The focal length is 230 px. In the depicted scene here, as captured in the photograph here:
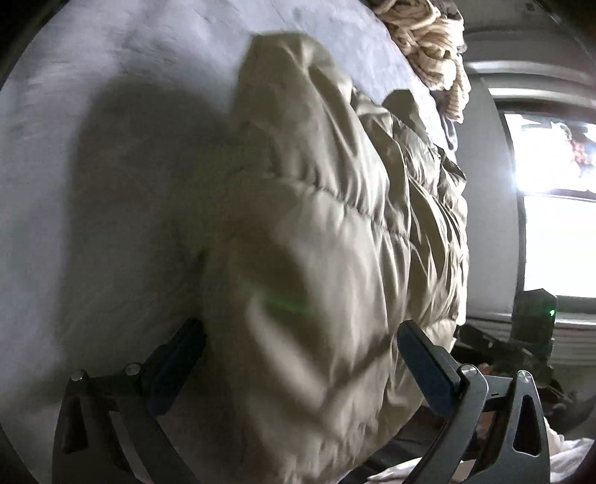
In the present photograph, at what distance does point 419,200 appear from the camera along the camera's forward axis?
12.9cm

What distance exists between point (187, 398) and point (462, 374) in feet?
0.397

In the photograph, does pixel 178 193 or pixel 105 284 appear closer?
pixel 105 284

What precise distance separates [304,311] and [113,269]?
77 mm

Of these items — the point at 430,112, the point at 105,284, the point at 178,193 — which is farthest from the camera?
the point at 430,112

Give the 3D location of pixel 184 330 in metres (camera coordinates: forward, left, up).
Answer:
(0.082, 0.048, -0.033)

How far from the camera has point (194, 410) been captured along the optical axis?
86 mm

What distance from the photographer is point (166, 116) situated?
0.252ft

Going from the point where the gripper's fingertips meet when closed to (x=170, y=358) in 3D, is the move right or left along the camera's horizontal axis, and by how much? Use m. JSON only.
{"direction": "left", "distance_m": 0.047}

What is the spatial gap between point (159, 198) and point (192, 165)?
0.023 m

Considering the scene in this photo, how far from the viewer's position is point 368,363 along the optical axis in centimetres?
7.9

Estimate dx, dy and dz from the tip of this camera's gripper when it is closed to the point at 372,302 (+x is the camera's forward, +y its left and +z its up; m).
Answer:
(-0.054, -0.026, 0.017)

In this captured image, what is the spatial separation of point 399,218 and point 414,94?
46.7cm

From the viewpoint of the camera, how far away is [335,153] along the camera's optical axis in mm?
68

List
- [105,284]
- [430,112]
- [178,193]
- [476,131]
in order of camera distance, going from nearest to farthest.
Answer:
[105,284]
[178,193]
[430,112]
[476,131]

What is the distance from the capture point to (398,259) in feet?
0.325

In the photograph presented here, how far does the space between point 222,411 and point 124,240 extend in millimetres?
95

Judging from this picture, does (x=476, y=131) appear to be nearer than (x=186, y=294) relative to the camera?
No

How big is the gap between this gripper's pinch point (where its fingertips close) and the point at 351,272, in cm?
7.2

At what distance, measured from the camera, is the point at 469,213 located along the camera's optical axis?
986 millimetres

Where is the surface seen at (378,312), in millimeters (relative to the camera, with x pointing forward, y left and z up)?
(80, -30, -23)

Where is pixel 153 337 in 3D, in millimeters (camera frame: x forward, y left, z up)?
(82, 66, -39)

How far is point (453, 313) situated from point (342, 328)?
19.1cm

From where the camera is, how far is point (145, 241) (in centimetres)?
7.8

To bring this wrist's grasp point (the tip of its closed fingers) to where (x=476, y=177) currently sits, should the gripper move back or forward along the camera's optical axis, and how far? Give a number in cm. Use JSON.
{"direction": "forward", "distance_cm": 79.1}

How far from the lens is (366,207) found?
0.077m

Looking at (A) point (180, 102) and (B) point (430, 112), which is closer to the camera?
(A) point (180, 102)
